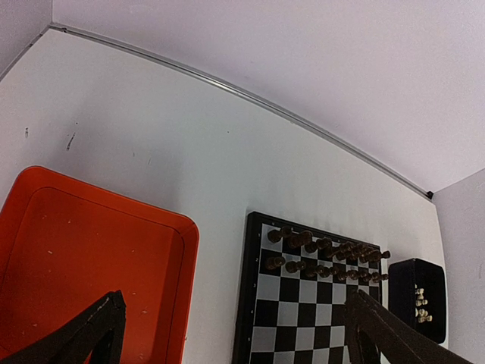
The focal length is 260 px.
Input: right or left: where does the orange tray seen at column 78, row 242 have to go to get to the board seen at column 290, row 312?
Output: right
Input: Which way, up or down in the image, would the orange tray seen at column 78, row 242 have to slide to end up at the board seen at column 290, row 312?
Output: down
